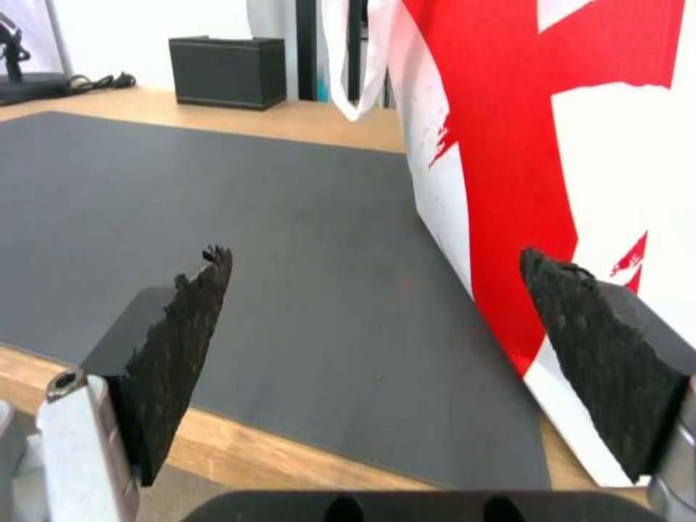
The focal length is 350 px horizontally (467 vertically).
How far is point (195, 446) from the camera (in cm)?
19.4
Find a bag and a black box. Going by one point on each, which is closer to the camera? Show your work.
Bag: pixel (547, 111), depth ~ 15.6 cm
Black box: pixel (230, 73), depth ~ 70.0 cm
Comparison: 15.6 < 70.0
Closer to the camera: bag
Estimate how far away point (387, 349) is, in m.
0.241
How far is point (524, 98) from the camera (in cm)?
16.4
